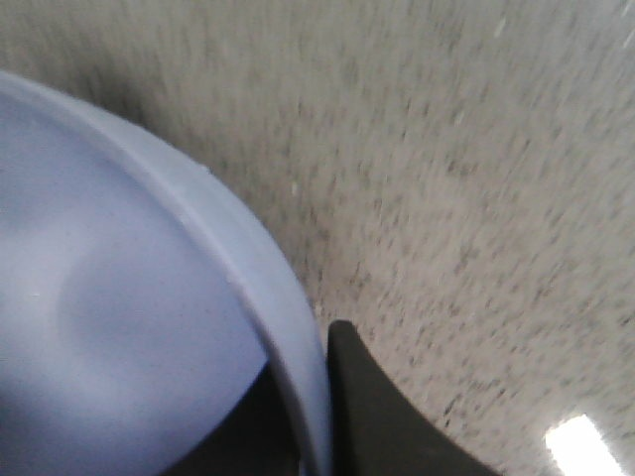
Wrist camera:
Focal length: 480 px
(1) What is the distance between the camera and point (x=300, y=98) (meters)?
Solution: It's 0.224 m away.
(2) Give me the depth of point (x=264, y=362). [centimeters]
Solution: That's 13.6 cm.
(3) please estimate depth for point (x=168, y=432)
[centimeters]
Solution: It's 14.5 cm away.
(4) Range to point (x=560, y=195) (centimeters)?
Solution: About 20.9 cm from the camera.
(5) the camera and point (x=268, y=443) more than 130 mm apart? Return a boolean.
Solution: False
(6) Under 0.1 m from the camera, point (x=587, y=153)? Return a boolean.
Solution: False
